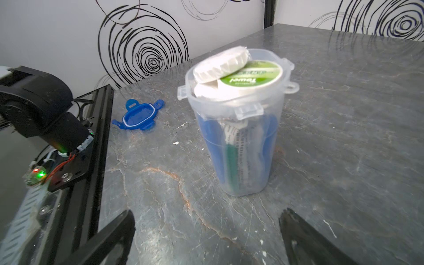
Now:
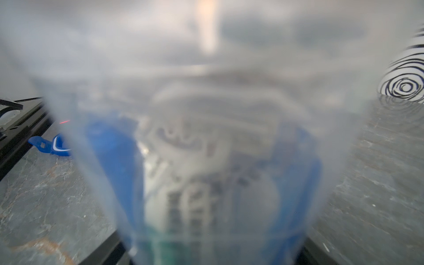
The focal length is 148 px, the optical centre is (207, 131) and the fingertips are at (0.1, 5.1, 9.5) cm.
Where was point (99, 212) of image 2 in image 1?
[171, 153]
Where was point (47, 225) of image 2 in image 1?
[147, 162]
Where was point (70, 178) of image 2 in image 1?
[145, 140]
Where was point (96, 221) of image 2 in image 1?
[171, 156]
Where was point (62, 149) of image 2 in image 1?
[131, 125]
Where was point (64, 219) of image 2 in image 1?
[154, 158]
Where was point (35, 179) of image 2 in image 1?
[126, 143]
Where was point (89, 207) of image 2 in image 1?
[165, 152]
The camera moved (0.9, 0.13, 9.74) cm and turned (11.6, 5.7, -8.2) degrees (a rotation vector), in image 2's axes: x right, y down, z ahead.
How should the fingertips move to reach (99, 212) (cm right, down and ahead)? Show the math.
Same point in image 1: (171, 153)
Lens distortion: small
Corrected for the turn = (171, 153) rotated by (-11.6, -5.7, 8.2) degrees = (147, 179)
Shift in x = 147 - 99 = 48 px
Pixels from centre = 147 - 207 = -60 px
Depth = (focal length * move right - pixels from centre * move ahead) / shift = (148 * 0.9 - (-60) * 9.74) / 48 = (133.2 - (-584.4)) / 48 = 717.6 / 48 = 15.0 cm
Right of the camera ~ -11.1 cm
Down from the camera ~ 7.7 cm
From the fingertips = (right, down, depth) - fingertips = (-11.1, 7.7, 15.0) - (0.1, 5.1, 9.5) = (-11.2, 2.6, 5.5) cm
Would the fingertips close on that exact spot? no
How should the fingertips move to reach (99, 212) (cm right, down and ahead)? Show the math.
Same point in image 1: (171, 153)
Lens distortion: small
Corrected for the turn = (171, 153) rotated by (-11.6, -5.7, 8.2) degrees = (147, 179)
Shift in x = 147 - 99 = 48 px
Pixels from centre = 147 - 207 = -60 px
Depth = (focal length * move right - pixels from centre * move ahead) / shift = (148 * 0.9 - (-60) * 9.74) / 48 = (133.2 - (-584.4)) / 48 = 717.6 / 48 = 15.0 cm
Right of the camera ~ -11.0 cm
Down from the camera ~ 7.6 cm
From the fingertips = (right, down, depth) - fingertips = (-11.0, 7.6, 15.0) - (0.1, 5.1, 9.5) = (-11.1, 2.5, 5.5) cm
Would the fingertips close on that exact spot? no
